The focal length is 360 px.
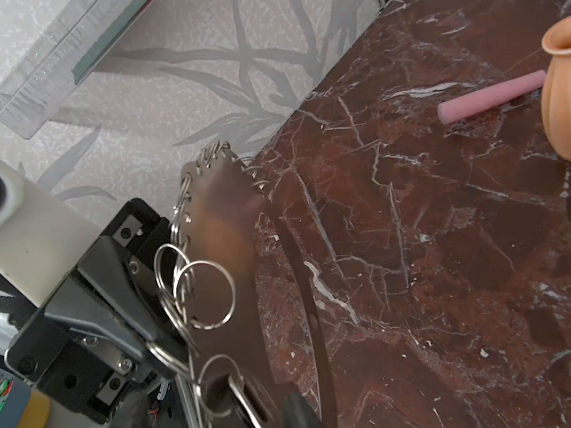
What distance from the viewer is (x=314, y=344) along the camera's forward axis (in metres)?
0.442

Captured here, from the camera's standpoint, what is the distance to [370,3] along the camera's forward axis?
803 mm

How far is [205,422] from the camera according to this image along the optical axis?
0.359 feet

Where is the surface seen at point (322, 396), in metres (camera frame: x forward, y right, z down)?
(0.391, 0.033, 0.174)

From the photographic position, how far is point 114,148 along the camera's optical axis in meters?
0.657

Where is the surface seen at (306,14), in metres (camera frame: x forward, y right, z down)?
(0.745, 0.037, -0.379)

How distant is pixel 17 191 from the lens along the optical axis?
0.142 meters

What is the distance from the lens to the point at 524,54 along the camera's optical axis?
0.506m

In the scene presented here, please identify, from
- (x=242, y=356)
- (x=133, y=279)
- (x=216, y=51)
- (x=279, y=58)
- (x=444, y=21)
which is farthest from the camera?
(x=279, y=58)

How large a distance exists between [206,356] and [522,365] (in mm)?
317

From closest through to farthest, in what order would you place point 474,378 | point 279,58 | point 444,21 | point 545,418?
point 545,418 → point 474,378 → point 444,21 → point 279,58

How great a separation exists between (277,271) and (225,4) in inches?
18.67

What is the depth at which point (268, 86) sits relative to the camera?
768 mm

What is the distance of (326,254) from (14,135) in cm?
56.7

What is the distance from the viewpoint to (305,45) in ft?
2.531

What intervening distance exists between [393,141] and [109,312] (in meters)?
0.485

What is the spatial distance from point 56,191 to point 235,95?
0.405 meters

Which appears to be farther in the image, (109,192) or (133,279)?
(109,192)

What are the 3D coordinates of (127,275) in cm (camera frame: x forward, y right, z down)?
(14.6, -6.8, 2.5)

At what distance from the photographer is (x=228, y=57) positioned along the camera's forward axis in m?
0.700

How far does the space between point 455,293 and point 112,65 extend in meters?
0.607

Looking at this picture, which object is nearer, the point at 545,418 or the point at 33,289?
the point at 33,289

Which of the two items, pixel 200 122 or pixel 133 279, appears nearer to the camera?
pixel 133 279
